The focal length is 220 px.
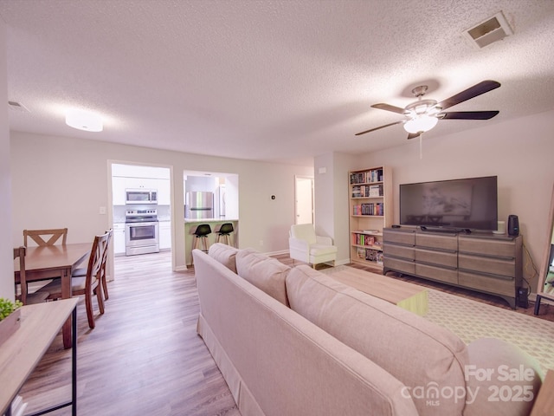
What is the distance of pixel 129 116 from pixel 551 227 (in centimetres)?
514

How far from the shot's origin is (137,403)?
1.42 meters

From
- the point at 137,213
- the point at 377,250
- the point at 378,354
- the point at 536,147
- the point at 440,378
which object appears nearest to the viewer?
the point at 440,378

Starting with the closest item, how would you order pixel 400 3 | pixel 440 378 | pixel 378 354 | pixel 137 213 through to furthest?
pixel 440 378 → pixel 378 354 → pixel 400 3 → pixel 137 213

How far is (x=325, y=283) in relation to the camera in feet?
3.39

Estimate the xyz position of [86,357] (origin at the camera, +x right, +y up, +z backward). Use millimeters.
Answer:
(-1592, -1251, -1841)

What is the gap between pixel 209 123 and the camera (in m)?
2.91

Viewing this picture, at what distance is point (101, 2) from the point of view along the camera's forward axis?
1.20 meters

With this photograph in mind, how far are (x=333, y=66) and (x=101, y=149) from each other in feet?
12.9

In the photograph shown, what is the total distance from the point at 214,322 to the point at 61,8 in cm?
225

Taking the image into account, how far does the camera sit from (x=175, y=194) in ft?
14.4

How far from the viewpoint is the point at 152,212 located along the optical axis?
20.3ft

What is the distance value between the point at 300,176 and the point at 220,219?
101 inches

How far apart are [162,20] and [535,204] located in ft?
14.7

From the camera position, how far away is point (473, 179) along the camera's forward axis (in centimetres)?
312

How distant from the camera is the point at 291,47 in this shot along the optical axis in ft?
5.11

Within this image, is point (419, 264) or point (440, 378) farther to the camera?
point (419, 264)

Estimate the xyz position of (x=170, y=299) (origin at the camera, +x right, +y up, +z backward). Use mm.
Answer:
(-1452, -1241, -2984)

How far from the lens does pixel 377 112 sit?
2639 mm

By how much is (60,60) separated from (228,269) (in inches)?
79.4

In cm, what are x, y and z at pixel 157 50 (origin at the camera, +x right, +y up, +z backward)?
(-85, 112, -156)

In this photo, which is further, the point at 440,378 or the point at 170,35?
the point at 170,35

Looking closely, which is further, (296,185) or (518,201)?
(296,185)
